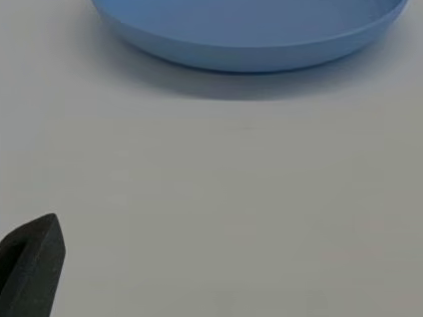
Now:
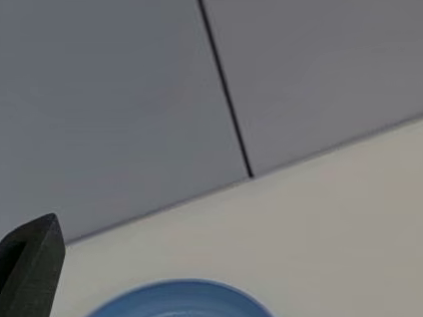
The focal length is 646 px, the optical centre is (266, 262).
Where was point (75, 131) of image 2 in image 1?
out of view
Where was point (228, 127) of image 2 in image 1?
out of view
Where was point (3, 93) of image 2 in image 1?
out of view
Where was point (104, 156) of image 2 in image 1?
out of view
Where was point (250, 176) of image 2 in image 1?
out of view
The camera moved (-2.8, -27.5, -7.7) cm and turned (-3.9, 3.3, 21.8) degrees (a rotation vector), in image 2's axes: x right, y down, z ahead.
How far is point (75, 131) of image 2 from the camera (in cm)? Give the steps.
Match in image 1: out of view, so can't triangulate
Estimated depth ≈ 54.5 cm
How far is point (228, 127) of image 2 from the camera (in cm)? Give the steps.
Match in image 1: out of view, so can't triangulate
Estimated depth ≈ 58.4 cm
